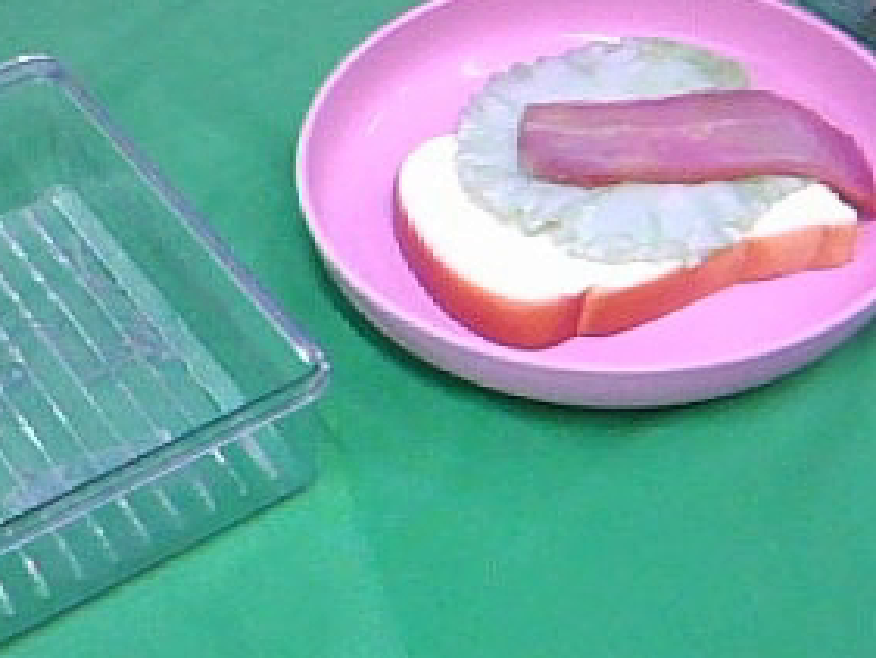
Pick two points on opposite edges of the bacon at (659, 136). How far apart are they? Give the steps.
True size ~ 11.6 cm
Edge pixels: (523, 121), (863, 159)
Size in the image = sqrt((863 - 523)**2 + (159 - 121)**2) = 342 px
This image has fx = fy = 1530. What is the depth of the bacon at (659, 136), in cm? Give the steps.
Distance from the camera = focal length * true size / size in the image = 1530 * 11.6 / 342 = 51.9 cm
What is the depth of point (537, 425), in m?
0.478
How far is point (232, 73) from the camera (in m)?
0.605
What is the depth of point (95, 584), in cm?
43.9
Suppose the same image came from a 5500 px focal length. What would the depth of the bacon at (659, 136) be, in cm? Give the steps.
Distance from the camera = focal length * true size / size in the image = 5500 * 11.6 / 342 = 186.5 cm
